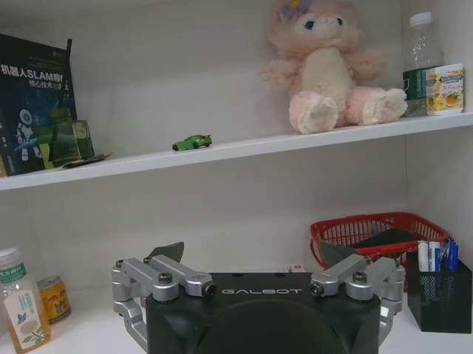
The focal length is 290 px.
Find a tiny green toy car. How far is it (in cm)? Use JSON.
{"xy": [193, 143], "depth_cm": 53.6}
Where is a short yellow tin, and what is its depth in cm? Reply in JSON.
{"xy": [53, 296], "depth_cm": 64.3}
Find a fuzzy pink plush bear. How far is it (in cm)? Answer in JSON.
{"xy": [324, 70], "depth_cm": 54.8}
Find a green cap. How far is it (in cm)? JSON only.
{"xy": [12, 273], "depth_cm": 55.8}
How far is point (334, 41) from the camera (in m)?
0.549
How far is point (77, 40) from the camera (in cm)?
66.7
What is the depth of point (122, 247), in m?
0.765
